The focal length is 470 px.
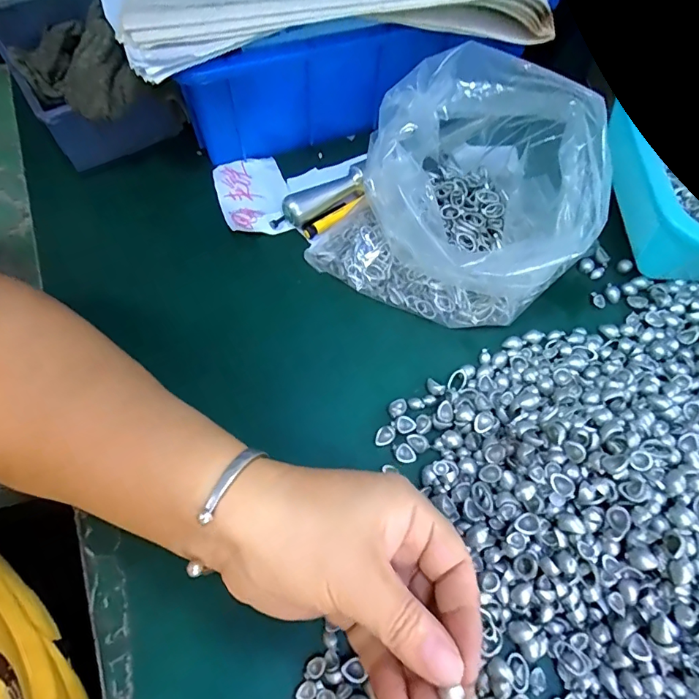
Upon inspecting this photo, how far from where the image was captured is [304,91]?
327 millimetres

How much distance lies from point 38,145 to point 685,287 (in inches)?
19.33

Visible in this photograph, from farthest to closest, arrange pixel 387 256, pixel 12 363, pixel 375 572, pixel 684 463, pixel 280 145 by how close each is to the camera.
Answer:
pixel 280 145
pixel 387 256
pixel 684 463
pixel 12 363
pixel 375 572

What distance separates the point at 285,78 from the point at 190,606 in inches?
12.57

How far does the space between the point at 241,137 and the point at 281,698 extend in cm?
34.4

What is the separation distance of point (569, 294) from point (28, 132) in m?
0.418

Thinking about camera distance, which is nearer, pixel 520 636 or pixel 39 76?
pixel 520 636

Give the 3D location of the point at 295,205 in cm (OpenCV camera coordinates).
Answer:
(-3.7, -10.0, 32.2)

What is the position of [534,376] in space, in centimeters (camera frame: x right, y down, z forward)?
(11.0, 1.6, 27.9)

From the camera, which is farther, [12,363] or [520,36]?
[520,36]

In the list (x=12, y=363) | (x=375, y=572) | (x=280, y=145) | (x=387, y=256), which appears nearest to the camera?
(x=375, y=572)

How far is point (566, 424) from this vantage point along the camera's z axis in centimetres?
24.6

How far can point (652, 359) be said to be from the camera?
29.5cm

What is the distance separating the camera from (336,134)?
37.3 cm

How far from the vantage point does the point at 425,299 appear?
307 mm

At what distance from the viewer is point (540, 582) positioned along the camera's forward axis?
229 millimetres

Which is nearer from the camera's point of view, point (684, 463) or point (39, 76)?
point (684, 463)

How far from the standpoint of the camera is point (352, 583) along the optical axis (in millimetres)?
173

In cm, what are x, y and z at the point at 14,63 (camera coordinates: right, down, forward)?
(-23.7, -20.2, 32.9)

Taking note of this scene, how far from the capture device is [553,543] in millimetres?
233

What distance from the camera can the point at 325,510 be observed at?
0.180 metres

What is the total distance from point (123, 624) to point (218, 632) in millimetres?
47

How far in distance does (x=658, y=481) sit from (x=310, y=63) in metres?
0.320
